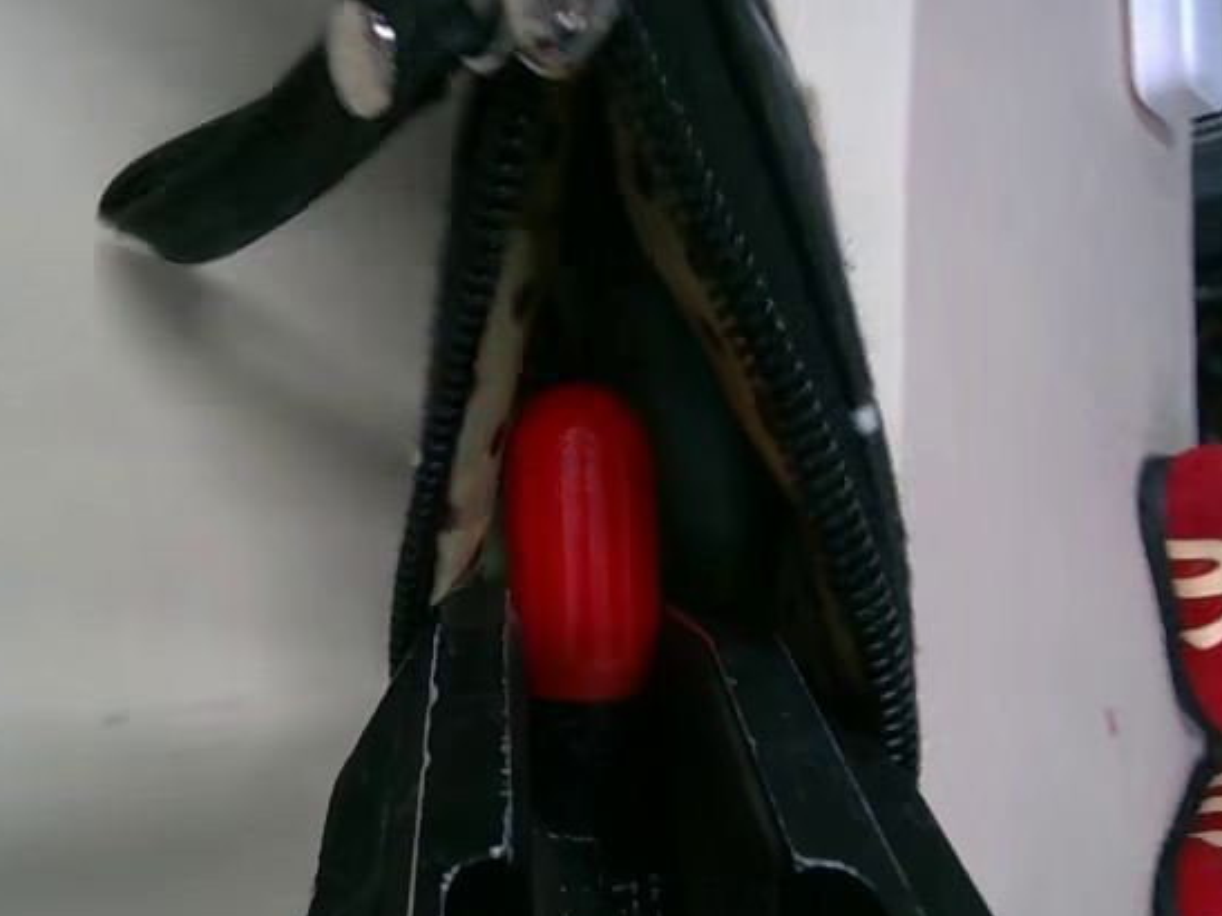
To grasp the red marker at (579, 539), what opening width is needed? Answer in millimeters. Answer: 15 mm
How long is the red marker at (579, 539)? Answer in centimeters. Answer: 3.2 cm
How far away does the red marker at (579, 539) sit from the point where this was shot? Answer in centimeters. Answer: 8.6 cm
